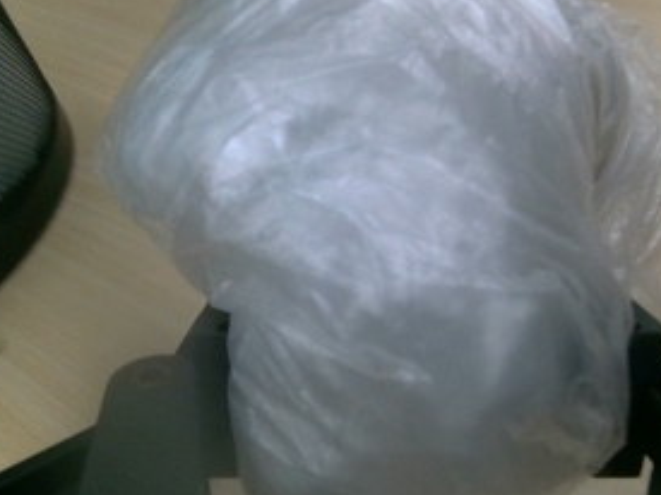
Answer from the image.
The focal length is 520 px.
- Can you tell how far the spot at pixel 145,315 is from the camera?
A) 5.9 centimeters B) 10.4 centimeters C) 18.5 centimeters
- C
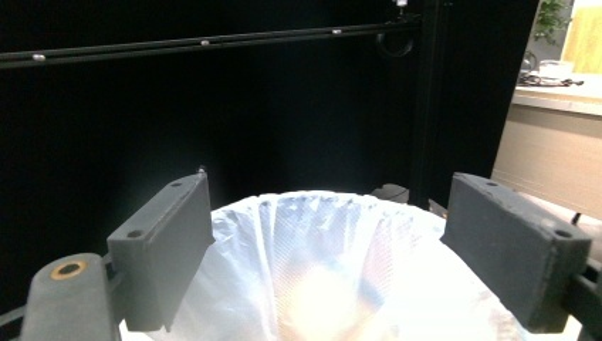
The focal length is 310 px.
- Can you tell how far the spot at pixel 280,280 is from the camera?
A) 28.9 centimeters B) 3.8 centimeters C) 14.7 centimeters D) 7.5 centimeters
- A
